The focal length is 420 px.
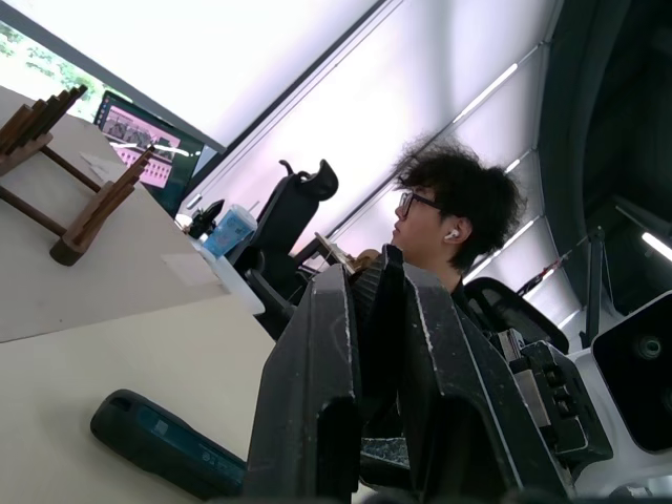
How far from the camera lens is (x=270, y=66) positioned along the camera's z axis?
1.327 meters

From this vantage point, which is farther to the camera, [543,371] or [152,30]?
[152,30]

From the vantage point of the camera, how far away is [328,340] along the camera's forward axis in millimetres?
66

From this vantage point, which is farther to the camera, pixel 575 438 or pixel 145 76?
pixel 145 76

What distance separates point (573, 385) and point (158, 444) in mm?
262

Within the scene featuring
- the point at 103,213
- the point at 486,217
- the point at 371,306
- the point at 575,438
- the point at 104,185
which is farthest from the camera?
the point at 486,217

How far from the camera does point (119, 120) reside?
0.833m

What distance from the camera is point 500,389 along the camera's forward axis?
63 millimetres

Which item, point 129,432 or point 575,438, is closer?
point 575,438

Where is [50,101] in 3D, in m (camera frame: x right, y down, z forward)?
(-0.321, -0.171, 0.458)

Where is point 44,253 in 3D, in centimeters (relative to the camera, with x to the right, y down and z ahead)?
(-26.6, 0.0, 37.3)

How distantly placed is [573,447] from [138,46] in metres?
1.087

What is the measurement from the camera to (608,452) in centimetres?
14.4

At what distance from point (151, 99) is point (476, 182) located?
0.815 metres

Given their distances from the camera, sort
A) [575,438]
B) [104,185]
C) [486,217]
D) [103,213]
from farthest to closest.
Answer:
[486,217] > [104,185] > [103,213] > [575,438]

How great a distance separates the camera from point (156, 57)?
97.4 cm

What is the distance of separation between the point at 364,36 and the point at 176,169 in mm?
957

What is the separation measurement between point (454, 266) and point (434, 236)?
0.092 m

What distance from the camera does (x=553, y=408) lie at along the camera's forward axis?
0.149 meters

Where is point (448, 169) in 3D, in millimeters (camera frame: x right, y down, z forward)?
(244, -182, 900)

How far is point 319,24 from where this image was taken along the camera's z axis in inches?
54.04

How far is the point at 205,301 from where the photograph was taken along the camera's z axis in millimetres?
548

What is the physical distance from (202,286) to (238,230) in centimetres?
66.2
